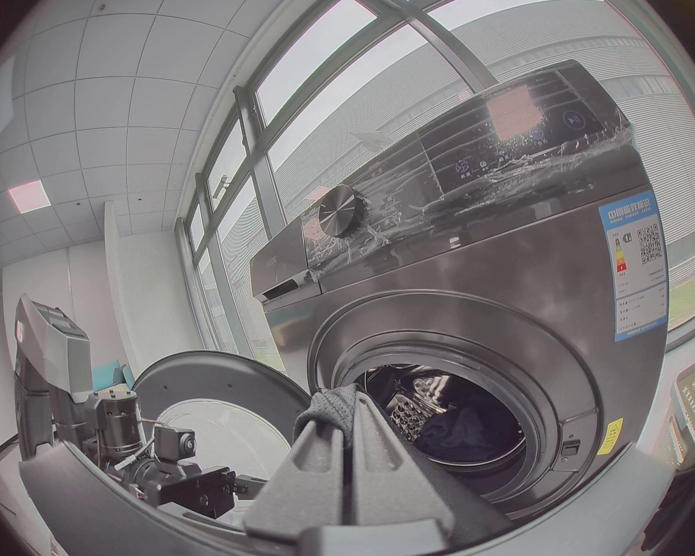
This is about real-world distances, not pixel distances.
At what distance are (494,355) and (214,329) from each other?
153.75 inches

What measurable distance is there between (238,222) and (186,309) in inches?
91.78

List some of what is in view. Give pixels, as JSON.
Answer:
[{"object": "cloth", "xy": [325, 405]}]

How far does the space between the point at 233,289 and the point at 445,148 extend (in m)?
2.68

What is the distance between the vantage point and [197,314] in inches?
118.83

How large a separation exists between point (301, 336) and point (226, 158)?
255.5 cm

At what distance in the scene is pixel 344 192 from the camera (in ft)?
0.71

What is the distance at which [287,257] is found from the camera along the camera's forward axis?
314 mm

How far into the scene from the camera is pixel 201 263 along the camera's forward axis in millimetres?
2984

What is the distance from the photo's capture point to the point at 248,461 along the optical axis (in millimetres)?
238

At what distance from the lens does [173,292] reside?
294.3 centimetres

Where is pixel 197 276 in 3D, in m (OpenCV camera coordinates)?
(-2.694, -0.039, 3.167)

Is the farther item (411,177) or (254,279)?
(254,279)

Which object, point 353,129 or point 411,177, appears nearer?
point 411,177

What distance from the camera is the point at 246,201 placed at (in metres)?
1.79

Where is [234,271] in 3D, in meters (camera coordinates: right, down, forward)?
(-1.330, -0.086, 2.216)

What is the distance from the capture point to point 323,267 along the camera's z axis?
0.871 ft

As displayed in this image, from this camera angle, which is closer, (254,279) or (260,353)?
(254,279)
